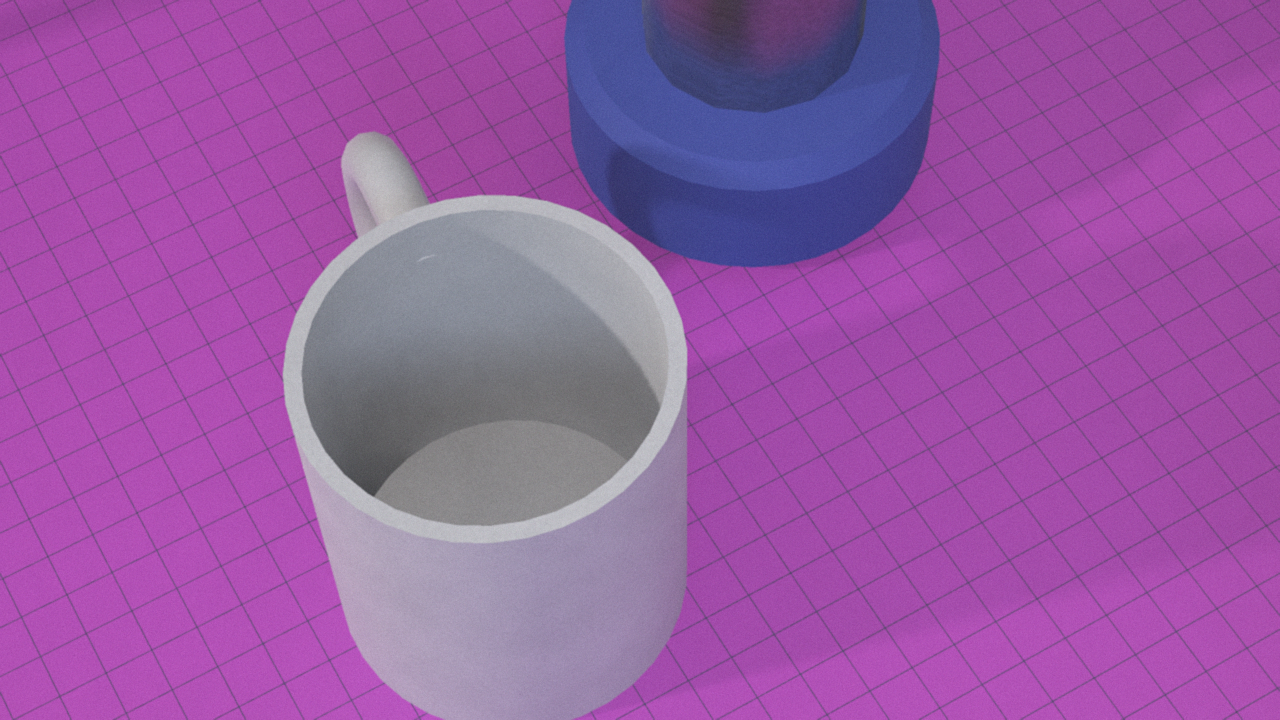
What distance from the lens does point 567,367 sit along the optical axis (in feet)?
1.50

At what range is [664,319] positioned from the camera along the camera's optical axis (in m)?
0.41

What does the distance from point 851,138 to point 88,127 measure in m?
0.16

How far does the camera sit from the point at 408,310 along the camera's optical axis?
1.431 feet

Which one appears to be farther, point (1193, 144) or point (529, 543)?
point (1193, 144)

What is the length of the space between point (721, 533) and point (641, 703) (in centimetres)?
3.8

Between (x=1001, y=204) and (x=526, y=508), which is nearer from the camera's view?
(x=526, y=508)

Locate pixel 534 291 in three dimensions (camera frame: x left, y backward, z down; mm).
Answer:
(19, -438, -12)

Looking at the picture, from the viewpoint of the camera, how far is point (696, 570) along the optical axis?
0.47m

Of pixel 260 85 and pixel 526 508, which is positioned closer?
pixel 526 508

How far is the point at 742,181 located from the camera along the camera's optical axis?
47.4cm

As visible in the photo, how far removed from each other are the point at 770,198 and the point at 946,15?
83 millimetres

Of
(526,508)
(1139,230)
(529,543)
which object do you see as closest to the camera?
(529,543)

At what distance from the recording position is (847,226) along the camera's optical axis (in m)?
0.49

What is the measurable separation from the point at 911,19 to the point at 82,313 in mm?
176

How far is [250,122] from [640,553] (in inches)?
6.26

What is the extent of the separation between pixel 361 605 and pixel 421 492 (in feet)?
0.15

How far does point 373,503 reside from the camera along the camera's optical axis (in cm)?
38.9

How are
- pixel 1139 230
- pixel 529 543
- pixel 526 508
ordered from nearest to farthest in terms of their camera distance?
pixel 529 543
pixel 526 508
pixel 1139 230

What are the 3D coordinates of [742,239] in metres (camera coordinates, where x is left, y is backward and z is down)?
(-0.020, -0.489, -0.024)

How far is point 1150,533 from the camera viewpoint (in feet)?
1.54

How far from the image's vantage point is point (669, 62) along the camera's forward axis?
18.78 inches

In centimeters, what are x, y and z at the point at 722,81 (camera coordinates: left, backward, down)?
(-1.6, -47.2, -5.3)
